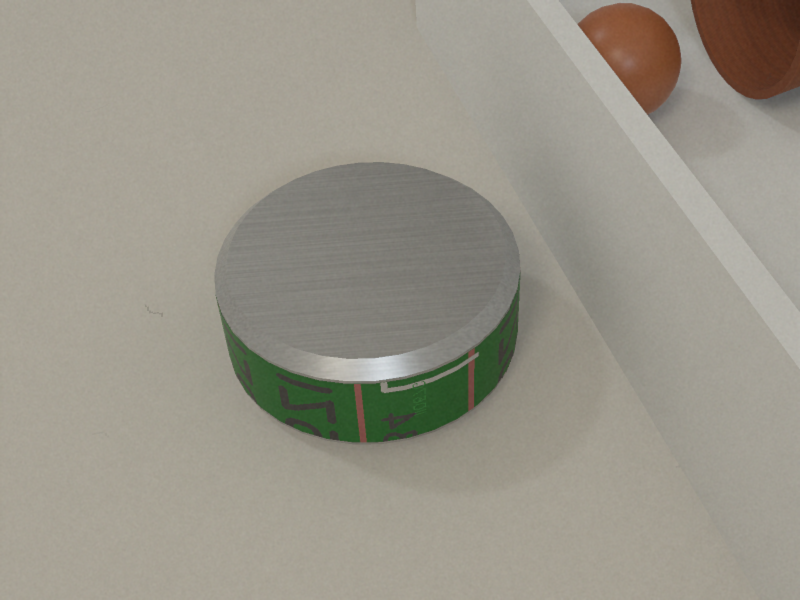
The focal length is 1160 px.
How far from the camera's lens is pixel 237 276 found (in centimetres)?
31.6

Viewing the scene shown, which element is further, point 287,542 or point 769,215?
point 769,215

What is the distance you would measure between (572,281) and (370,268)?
0.072 m

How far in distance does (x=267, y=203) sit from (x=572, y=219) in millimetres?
89

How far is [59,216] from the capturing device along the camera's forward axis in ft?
1.275

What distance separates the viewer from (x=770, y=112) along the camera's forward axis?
1.331 ft

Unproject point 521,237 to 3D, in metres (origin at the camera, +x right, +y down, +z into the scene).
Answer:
(0.039, -0.020, 0.372)

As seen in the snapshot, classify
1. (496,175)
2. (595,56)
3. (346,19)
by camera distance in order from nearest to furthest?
(595,56) → (496,175) → (346,19)

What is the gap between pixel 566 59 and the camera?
31.4 centimetres

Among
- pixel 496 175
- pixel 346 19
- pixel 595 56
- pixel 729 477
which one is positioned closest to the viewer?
pixel 729 477

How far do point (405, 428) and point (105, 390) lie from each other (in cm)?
9.1

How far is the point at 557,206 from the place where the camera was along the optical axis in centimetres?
35.1

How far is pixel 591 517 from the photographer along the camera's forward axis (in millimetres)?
300

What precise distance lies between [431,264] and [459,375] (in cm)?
3.2

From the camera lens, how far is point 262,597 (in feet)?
0.946

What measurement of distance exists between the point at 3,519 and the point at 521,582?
5.39 inches

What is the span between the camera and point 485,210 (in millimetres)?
330

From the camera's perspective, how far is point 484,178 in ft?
1.288

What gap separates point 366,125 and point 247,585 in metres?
0.184

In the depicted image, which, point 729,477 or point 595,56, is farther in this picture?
point 595,56

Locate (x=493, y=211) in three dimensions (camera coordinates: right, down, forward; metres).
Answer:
(0.027, -0.025, 0.331)

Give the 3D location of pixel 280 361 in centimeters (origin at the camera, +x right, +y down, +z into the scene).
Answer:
(-3.1, 1.6, 29.9)

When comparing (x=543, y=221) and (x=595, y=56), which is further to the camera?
(x=543, y=221)
